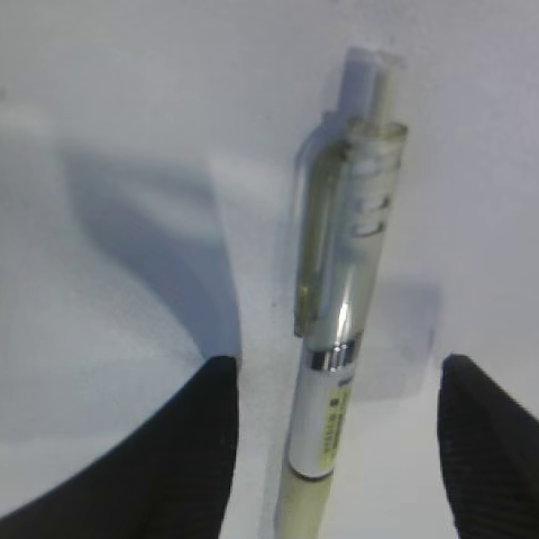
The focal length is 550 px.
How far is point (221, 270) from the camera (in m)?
0.112
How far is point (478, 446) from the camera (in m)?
0.093
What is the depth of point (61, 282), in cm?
11.1
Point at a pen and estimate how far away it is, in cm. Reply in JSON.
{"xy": [354, 174], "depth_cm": 9.4}
